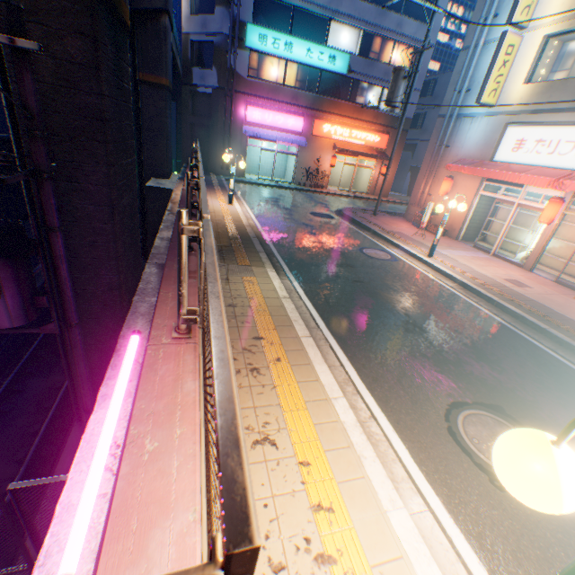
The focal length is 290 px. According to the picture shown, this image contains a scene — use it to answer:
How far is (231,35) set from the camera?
1891 cm

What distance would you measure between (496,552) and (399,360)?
2.79m

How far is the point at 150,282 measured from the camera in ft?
17.9

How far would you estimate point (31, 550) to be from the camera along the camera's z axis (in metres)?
6.50

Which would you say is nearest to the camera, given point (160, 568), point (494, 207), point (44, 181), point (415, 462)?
point (160, 568)

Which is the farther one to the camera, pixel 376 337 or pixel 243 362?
pixel 376 337

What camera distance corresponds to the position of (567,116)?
10477 mm

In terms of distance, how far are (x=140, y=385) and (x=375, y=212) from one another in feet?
56.6

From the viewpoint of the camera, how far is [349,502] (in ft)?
9.14

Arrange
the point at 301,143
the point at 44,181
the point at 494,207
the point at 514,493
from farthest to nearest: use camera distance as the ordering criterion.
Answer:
the point at 301,143 → the point at 494,207 → the point at 44,181 → the point at 514,493

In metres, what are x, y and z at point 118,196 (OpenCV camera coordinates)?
(-3.69, -1.99, 6.26)

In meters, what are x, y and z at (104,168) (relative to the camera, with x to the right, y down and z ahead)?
(-3.64, -2.37, 5.72)

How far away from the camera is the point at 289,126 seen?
2275 cm

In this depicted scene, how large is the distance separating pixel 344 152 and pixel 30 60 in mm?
23614

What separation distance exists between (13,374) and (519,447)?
52.6 feet

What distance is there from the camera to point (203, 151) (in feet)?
75.7

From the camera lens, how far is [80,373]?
5.83m

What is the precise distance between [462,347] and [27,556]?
807 cm

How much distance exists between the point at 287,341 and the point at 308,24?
2519cm

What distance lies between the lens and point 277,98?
21.6 meters

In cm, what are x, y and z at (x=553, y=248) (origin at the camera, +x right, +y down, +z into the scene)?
(1146, -168, 1237)

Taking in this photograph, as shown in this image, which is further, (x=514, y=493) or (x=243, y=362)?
(x=243, y=362)

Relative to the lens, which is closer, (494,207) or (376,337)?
(376,337)
